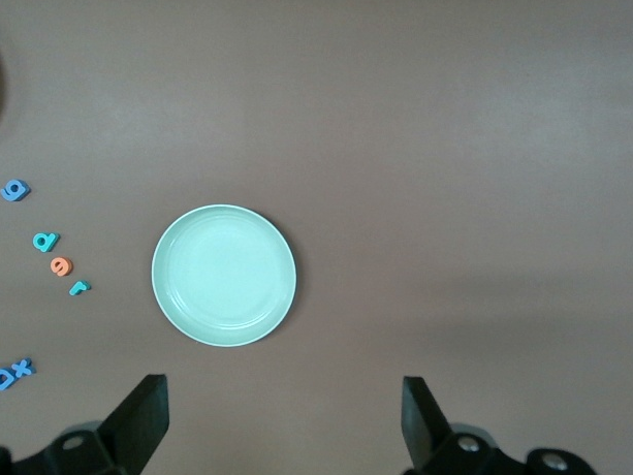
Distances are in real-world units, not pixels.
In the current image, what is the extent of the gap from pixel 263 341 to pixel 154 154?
30.5cm

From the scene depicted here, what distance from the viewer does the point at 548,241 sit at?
1.819 ft

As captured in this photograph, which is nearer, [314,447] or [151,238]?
[151,238]

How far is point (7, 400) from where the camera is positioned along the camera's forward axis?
602 millimetres

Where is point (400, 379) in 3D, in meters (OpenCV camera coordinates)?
(0.123, 0.209, 0.585)

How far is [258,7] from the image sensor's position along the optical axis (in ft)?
1.704

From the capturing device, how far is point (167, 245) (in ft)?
1.794

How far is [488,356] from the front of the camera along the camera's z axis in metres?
0.578

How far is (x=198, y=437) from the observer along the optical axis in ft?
1.984

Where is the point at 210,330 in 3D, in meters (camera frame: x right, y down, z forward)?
(-0.152, 0.134, 0.569)

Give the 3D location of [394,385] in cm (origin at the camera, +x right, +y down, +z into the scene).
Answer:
(11.6, 21.9, 58.7)

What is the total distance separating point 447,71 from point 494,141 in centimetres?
11.2

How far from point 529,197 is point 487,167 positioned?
72 millimetres

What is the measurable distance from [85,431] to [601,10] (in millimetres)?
684

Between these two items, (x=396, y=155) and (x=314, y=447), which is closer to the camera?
(x=396, y=155)

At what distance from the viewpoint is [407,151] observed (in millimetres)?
541

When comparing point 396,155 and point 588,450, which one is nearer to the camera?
point 396,155

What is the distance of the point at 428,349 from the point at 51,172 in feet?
1.939

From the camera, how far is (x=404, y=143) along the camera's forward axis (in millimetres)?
540

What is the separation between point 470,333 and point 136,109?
56.1cm

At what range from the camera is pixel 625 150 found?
536 mm
